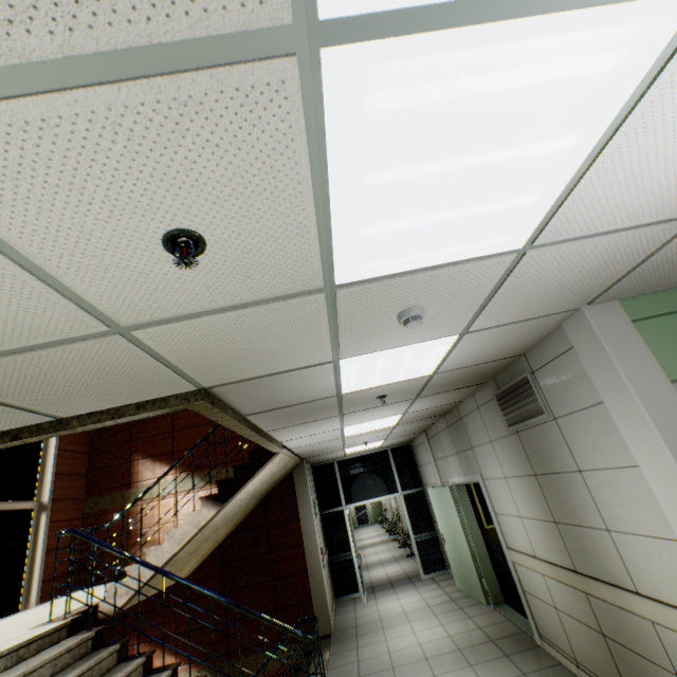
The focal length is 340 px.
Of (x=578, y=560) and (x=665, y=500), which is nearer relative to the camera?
(x=665, y=500)

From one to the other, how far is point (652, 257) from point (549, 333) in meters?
1.12

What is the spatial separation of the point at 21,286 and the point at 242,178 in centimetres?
91

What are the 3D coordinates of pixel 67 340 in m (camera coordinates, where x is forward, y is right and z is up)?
(1.58, -1.27, -0.01)

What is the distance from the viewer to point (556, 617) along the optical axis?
4027 millimetres

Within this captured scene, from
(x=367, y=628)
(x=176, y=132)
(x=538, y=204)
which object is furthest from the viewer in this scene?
(x=367, y=628)

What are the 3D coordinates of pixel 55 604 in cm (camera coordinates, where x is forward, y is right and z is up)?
(561, -469, -441)

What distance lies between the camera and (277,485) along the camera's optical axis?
25.0 ft

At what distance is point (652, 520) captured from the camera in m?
2.47

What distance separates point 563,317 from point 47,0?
3.26 meters

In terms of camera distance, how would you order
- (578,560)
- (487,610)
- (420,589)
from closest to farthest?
(578,560) → (487,610) → (420,589)

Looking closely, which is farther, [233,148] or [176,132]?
[233,148]

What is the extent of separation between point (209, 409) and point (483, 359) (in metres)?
2.62

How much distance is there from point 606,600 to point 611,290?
9.16 ft

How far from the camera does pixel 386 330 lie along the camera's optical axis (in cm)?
225

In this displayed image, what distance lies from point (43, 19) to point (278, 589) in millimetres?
8558

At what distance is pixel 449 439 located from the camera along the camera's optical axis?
6.58m

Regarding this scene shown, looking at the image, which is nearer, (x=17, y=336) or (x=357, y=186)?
(x=357, y=186)

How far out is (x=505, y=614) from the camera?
5.61m

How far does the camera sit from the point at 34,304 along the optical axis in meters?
1.30

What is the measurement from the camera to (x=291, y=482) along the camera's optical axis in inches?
306

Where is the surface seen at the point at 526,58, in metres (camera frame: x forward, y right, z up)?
(0.87, 0.48, 0.72)

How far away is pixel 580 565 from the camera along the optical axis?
134 inches
